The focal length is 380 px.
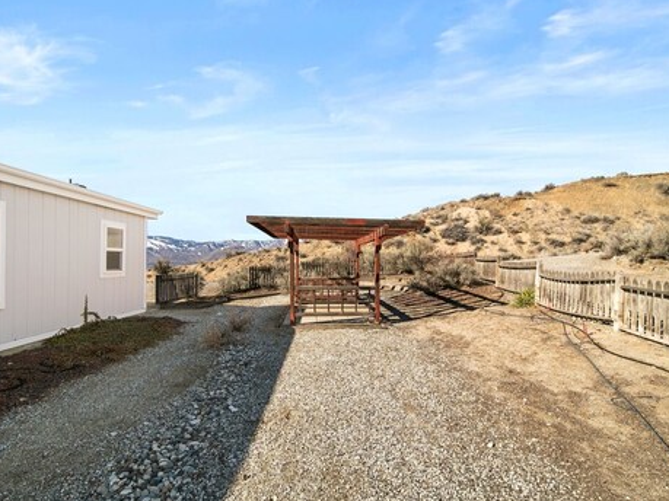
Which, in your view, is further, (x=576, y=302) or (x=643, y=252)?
(x=643, y=252)

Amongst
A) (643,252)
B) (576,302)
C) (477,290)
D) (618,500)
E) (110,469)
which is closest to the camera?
(618,500)

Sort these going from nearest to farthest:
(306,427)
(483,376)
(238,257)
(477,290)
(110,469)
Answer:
1. (110,469)
2. (306,427)
3. (483,376)
4. (477,290)
5. (238,257)

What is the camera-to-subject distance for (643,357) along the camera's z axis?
6.11m

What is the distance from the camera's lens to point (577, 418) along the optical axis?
443cm

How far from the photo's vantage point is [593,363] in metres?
6.12

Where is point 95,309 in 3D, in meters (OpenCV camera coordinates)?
(-6.13, 1.55, 9.74)

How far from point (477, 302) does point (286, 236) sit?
6.66 metres

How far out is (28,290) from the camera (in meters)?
7.59

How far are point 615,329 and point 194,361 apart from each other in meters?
8.37

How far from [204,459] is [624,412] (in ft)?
16.0

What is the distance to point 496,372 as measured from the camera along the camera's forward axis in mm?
6252

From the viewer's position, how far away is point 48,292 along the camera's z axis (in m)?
8.09

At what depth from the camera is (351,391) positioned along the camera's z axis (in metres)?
5.53

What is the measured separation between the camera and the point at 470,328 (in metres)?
9.29

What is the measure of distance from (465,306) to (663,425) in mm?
7957

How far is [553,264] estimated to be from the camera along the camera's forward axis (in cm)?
1492

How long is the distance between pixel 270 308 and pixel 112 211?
5.75 m

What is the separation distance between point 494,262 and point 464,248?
1241 cm

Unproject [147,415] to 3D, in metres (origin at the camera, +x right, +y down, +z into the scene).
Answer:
(-2.32, 2.07, 4.64)

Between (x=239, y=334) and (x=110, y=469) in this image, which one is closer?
(x=110, y=469)

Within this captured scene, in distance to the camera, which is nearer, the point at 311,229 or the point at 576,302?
the point at 576,302

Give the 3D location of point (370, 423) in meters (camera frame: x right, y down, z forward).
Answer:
(0.44, 2.09, 4.46)
